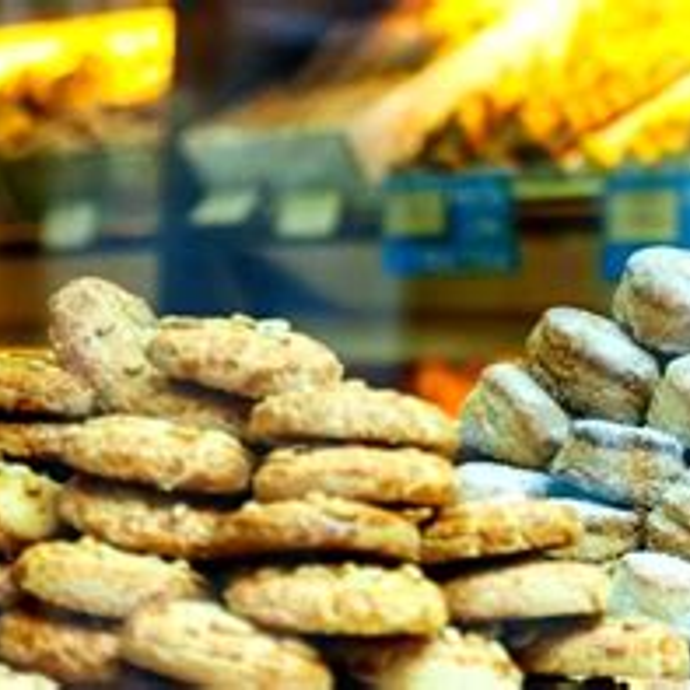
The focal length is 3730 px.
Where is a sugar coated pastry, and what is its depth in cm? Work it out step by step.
Location: (243, 355)
Opposite edges: (148, 345), (341, 369)
Span in pixels = sqrt((341 - 148)^2 + (369 - 345)^2) = 194 px
Physical span: about 6.9 cm
Depth = focal length * physical span / span in pixels = 3730 * 6.9 / 194 = 132.7 cm
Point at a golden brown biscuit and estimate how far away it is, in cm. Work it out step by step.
Location: (337, 600)
Opposite edges: (225, 597), (443, 604)
Span in pixels = sqrt((443 - 225)^2 + (604 - 597)^2) = 218 px
Physical span: about 7.3 cm
Depth = focal length * physical span / span in pixels = 3730 * 7.3 / 218 = 124.9 cm
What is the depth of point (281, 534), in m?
1.265
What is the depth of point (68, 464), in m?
1.295
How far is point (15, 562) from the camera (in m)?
1.281
